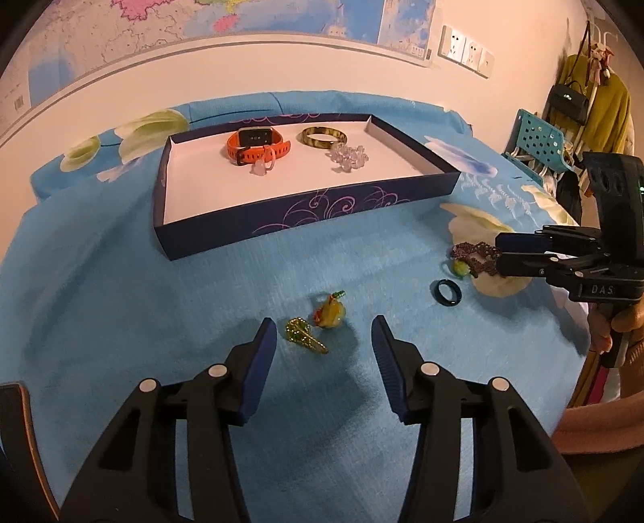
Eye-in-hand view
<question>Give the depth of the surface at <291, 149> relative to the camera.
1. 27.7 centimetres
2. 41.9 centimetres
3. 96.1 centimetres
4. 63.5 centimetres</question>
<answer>1</answer>
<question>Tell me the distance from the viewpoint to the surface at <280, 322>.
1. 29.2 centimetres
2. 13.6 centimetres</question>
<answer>2</answer>
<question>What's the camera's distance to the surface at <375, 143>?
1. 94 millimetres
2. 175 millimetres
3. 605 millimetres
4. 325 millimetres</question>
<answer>4</answer>
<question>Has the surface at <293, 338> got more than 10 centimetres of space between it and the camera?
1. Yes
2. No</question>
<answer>1</answer>
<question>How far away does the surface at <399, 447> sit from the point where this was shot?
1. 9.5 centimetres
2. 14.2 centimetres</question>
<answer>1</answer>
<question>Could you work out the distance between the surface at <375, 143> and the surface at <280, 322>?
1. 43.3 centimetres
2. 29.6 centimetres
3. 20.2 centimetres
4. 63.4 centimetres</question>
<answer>2</answer>
